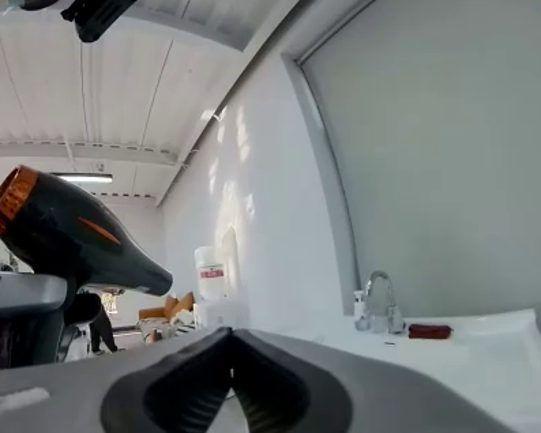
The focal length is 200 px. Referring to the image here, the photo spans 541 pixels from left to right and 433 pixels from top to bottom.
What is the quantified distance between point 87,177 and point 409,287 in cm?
354.2

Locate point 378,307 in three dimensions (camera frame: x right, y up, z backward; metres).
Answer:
(0.586, -0.467, -1.010)

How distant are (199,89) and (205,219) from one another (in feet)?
4.895

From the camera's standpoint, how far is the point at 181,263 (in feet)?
9.810

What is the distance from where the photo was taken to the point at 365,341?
774 millimetres

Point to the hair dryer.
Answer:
(67, 232)

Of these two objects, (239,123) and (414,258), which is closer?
(414,258)

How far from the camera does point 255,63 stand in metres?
1.669

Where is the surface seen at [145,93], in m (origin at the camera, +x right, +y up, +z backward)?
(-1.267, 1.351, -1.740)

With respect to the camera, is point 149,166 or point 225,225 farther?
point 149,166

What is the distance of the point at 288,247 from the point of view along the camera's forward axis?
1.314 m

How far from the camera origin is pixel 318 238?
1148mm

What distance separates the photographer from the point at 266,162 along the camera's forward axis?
1.526 metres

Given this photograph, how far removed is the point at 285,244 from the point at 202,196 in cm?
150.7

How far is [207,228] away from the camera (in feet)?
7.484

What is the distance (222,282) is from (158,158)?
2.227 m

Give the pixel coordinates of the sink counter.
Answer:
(469,354)

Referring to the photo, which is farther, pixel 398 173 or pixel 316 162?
pixel 316 162

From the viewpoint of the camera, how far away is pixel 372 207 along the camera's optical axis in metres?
1.098
